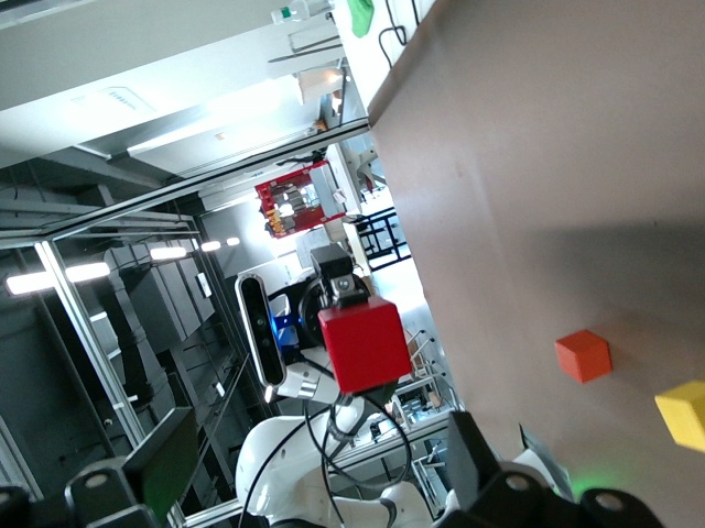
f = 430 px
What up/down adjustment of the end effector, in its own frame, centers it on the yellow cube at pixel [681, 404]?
You'd move 101 millimetres down.
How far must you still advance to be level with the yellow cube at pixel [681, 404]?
229 millimetres from the fingertips.
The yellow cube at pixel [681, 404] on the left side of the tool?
no
